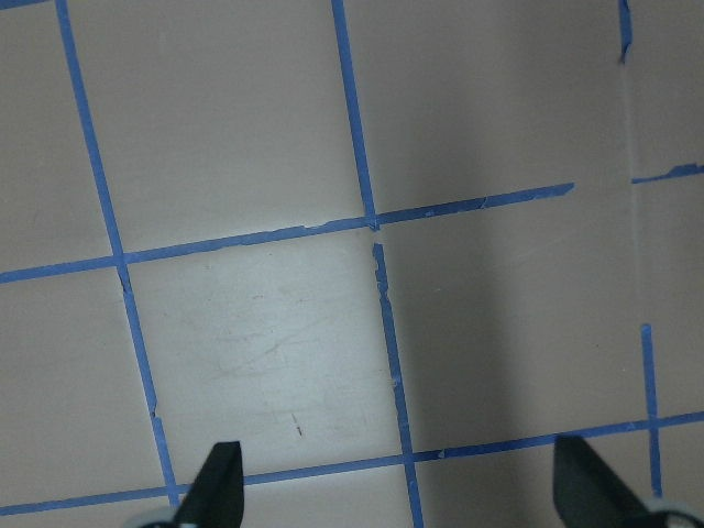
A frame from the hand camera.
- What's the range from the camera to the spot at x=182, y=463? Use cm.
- 51.2 cm.
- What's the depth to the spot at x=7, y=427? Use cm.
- 50.8 cm.
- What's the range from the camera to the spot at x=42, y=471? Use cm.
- 51.5 cm.
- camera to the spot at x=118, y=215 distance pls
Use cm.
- 47.4 cm.
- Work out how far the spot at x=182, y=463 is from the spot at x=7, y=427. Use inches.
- 7.0 in.
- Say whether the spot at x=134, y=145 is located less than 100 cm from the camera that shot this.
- Yes.
